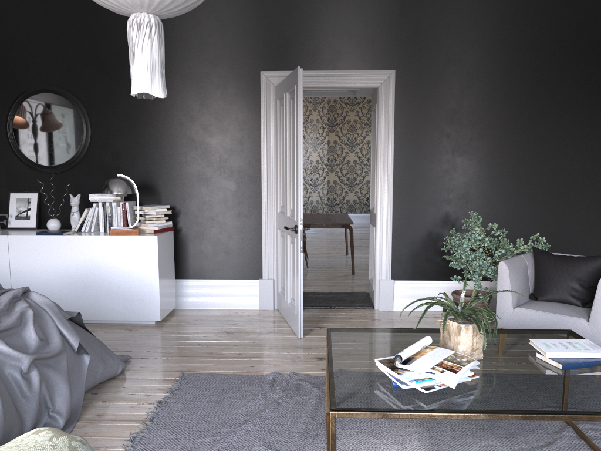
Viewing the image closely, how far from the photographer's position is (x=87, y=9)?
17.7ft

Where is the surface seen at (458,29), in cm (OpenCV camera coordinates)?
(161, -210, 529)

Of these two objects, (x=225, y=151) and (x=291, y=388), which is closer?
(x=291, y=388)

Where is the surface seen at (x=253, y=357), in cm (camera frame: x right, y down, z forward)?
(-38, 99, 422)

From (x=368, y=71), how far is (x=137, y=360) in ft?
11.7

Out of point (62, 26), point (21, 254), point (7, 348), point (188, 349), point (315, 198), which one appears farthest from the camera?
point (315, 198)

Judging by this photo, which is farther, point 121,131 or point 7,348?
point 121,131

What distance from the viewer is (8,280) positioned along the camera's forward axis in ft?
16.8

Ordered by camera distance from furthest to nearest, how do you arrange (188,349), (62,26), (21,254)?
(62,26)
(21,254)
(188,349)

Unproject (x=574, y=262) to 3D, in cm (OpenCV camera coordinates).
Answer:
(214, 21, 407)

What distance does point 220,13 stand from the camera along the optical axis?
536 cm

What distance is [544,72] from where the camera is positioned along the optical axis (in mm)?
5315

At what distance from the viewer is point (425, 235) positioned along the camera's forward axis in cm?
557

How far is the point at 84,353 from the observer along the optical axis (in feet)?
11.2

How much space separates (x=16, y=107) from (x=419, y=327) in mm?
4754

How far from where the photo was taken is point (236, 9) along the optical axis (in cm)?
535

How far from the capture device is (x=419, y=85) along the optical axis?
17.6 ft

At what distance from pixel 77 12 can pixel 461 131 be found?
165 inches

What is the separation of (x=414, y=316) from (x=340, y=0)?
333cm

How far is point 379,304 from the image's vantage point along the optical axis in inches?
221

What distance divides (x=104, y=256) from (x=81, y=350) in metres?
1.78

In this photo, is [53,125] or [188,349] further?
[53,125]

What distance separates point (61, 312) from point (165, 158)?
2.40m
